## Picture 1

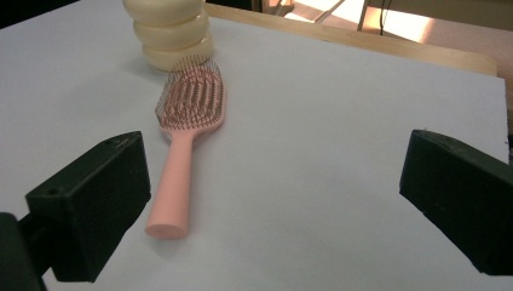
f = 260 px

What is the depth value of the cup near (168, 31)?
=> 32.7cm
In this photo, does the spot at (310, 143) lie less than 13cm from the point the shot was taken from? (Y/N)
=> N
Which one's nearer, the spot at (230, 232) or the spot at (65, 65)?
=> The spot at (230, 232)
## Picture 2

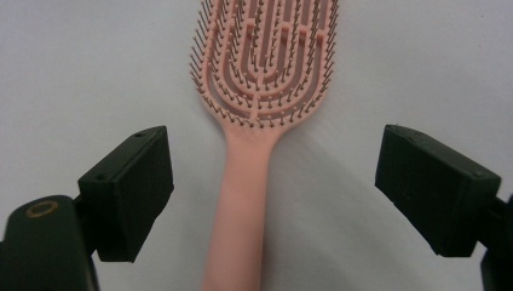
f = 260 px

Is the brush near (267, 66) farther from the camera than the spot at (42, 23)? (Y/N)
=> N
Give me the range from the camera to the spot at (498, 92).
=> 14.2cm
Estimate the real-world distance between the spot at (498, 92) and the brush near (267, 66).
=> 12.8cm
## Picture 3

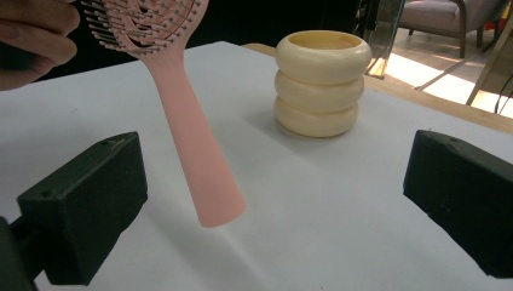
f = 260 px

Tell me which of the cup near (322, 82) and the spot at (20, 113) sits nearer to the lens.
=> The cup near (322, 82)
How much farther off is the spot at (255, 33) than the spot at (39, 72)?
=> 88.0cm
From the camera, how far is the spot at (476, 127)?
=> 32.1cm
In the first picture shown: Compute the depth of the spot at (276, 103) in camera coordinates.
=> 31.5cm
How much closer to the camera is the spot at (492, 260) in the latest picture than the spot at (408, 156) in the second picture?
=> 2.1cm
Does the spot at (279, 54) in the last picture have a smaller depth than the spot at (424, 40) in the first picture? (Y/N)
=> Y
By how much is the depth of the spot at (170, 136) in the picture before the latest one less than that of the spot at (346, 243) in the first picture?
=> 4.9cm
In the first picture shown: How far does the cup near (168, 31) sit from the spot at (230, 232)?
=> 25.7cm
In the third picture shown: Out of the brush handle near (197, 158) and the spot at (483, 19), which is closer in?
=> The brush handle near (197, 158)
